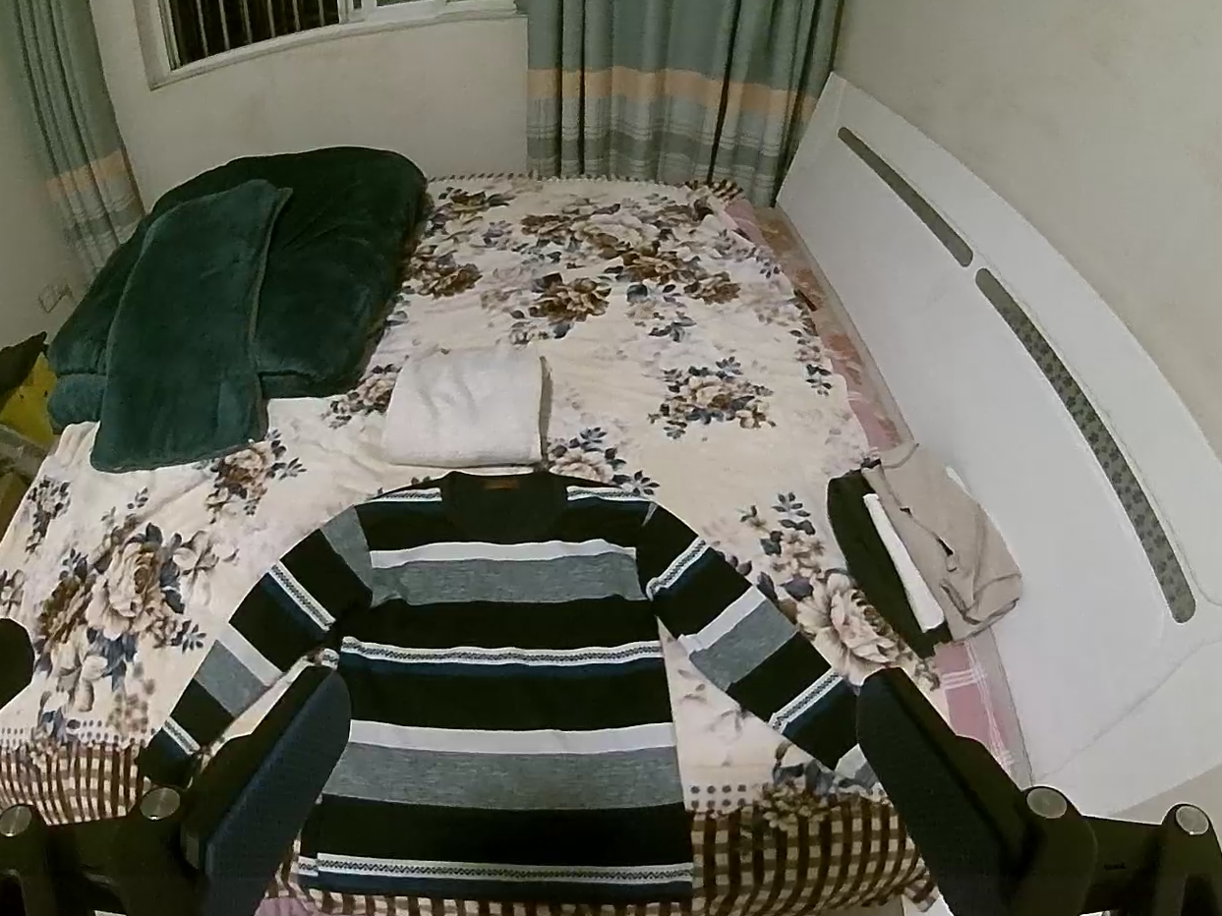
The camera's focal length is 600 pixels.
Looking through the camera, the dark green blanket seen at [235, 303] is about 923 mm away.
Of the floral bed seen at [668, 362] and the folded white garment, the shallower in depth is the folded white garment.
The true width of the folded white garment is 254 mm.
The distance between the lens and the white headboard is 711 mm.
